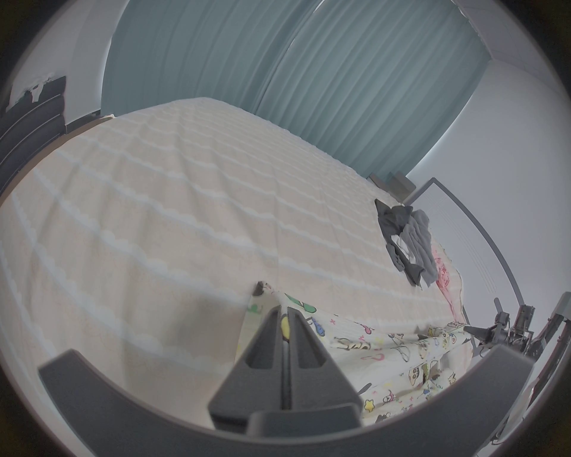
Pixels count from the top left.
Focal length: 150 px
(1) Give the depth of point (339,146) relative to the camera. In centimeters, please. Format: JSON
Solution: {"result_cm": 125.2}
(2) Checking: how far is point (241,253) from my camera right now (centimeters)? Format: JSON
Solution: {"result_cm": 20.5}
(3) Distance to point (405,141) exceeds distance to point (187,325) by how much (centimeters)? Format: JSON
Solution: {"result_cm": 106.1}
(4) Between point (187,325) and point (214,102), how far is it (centimeters)? Format: JSON
Solution: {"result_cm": 110.4}
(5) In three-dimensional space, how far apart are point (241,253) and point (339,146) (centimeters)? Format: JSON
Solution: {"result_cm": 142.0}
(6) Distance, point (420,262) to point (282,211) (centimeters)? Format: JSON
Solution: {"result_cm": 53.3}
